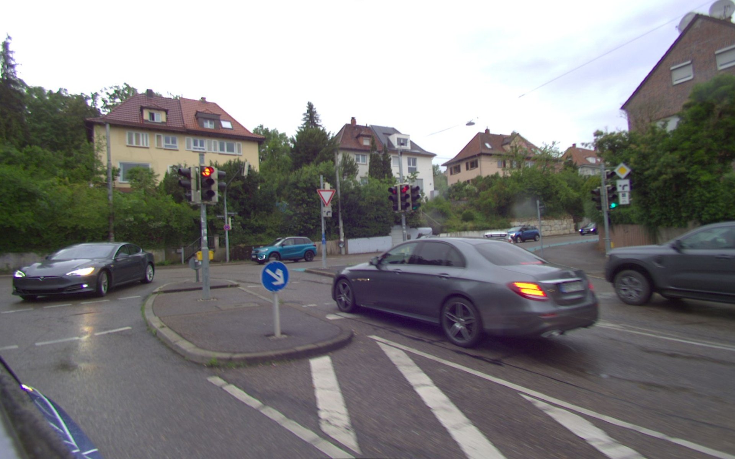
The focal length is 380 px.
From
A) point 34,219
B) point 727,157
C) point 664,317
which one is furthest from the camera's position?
point 34,219

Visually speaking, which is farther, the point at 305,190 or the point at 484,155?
the point at 484,155

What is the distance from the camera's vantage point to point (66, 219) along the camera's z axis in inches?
923

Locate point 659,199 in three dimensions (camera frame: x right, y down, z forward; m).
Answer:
(11.33, -1.08, 14.56)

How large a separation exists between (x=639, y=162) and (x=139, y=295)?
699 inches

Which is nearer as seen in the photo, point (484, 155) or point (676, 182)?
point (676, 182)

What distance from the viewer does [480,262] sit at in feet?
16.5

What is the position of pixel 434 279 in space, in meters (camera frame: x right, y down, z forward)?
(1.05, 0.72, 5.51)

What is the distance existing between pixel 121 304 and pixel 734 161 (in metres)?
19.2

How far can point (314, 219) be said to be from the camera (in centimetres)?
3425

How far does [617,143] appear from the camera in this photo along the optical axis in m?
15.9

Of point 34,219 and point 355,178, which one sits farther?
point 355,178

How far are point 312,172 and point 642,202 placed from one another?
24.5 m

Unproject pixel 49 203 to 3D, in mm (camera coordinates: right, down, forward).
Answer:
(-18685, -1435, 22886)

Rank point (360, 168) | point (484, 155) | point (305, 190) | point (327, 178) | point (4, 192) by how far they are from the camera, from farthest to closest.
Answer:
point (484, 155)
point (360, 168)
point (327, 178)
point (305, 190)
point (4, 192)

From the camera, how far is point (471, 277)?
5.03 m

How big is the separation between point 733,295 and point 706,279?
45 cm

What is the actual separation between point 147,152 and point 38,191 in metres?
14.7

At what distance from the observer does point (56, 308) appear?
8.45 metres

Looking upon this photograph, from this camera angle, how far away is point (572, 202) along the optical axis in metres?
54.9

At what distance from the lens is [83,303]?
9.16m

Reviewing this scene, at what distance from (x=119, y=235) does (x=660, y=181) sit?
2933cm

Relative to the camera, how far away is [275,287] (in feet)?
38.7
